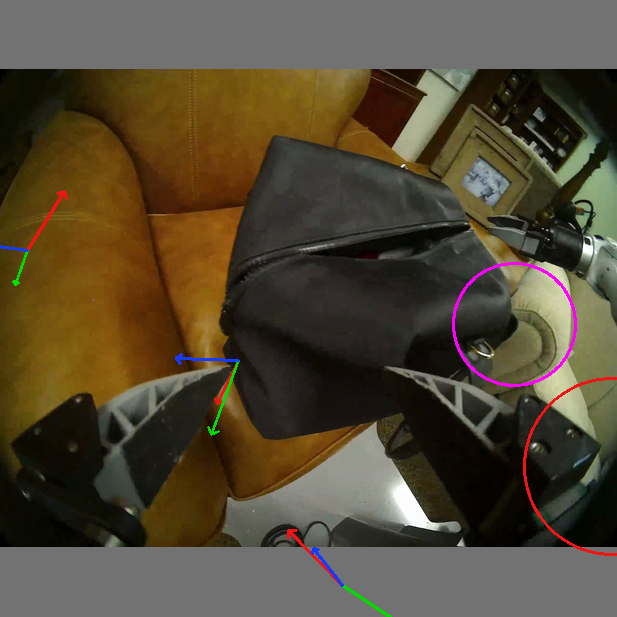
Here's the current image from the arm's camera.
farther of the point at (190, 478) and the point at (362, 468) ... The point at (362, 468).
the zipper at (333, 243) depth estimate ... 150 mm.
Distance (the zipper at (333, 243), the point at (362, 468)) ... 821 mm.
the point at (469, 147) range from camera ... 646 mm.
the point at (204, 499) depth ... 187 mm.
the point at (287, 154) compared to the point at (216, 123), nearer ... The point at (287, 154).
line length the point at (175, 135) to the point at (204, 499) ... 572 mm.
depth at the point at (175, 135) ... 391 mm.
